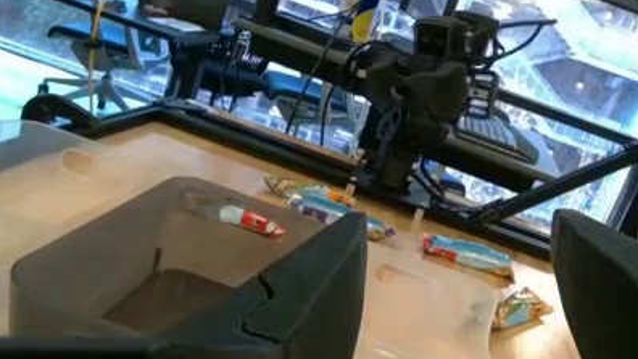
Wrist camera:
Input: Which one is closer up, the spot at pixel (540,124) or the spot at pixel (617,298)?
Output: the spot at pixel (617,298)
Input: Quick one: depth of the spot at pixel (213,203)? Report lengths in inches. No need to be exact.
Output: 18 inches
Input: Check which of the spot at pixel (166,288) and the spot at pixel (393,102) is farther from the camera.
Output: the spot at pixel (393,102)
